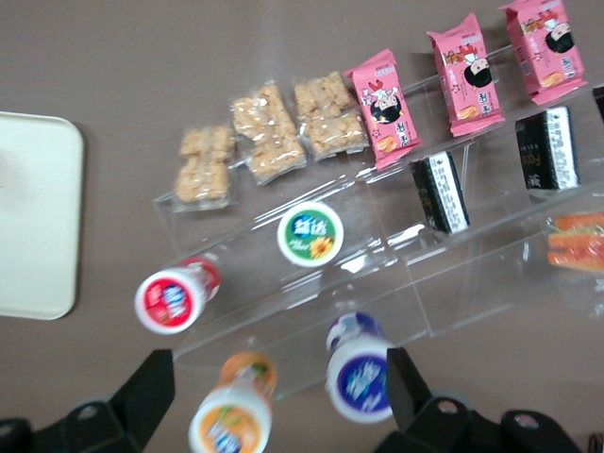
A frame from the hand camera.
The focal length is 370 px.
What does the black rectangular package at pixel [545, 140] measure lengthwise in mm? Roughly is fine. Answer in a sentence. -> It comes to about 71 millimeters.
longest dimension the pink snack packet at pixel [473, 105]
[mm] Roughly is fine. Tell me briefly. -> Maybe 115 millimeters.
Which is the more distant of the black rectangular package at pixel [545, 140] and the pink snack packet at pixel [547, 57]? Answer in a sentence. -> That would be the pink snack packet.
